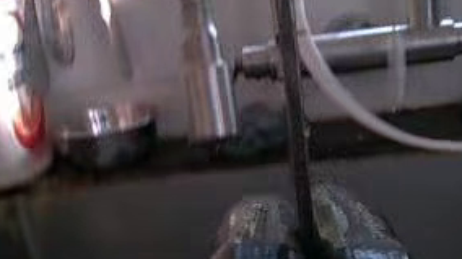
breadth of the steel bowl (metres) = 0.08
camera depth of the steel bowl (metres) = 0.49
